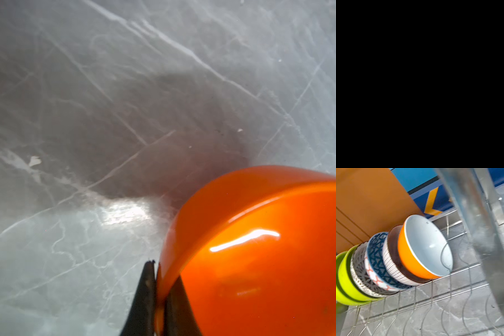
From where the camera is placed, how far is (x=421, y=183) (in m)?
0.534

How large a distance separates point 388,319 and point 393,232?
0.620ft

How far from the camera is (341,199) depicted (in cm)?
60.2

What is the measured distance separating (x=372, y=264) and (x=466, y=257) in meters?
0.182

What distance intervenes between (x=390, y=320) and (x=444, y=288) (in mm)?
137

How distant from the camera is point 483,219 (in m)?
0.125

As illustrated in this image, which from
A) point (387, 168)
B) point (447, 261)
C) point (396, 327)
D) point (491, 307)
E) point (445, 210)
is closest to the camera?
point (491, 307)

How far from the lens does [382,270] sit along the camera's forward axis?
357 mm

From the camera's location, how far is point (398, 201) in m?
0.582

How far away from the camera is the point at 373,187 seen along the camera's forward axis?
0.562 meters

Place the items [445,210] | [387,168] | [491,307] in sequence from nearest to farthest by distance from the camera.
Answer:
[491,307], [387,168], [445,210]

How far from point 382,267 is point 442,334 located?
151mm

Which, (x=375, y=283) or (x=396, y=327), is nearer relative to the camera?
(x=375, y=283)

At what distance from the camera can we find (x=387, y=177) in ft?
1.756

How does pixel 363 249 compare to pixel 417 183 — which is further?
pixel 417 183

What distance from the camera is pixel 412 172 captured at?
1.697ft

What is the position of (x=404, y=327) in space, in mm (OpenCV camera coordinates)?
(-28, 142, 404)

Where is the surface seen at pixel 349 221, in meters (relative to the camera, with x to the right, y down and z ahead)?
(-0.204, -0.084, 0.655)

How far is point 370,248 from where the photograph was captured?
378 mm

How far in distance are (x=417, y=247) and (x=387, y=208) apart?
275mm

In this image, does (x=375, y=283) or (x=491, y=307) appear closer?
(x=491, y=307)

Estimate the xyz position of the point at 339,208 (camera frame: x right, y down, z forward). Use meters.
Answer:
(-0.218, -0.113, 0.625)

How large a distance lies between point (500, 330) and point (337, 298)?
0.312m
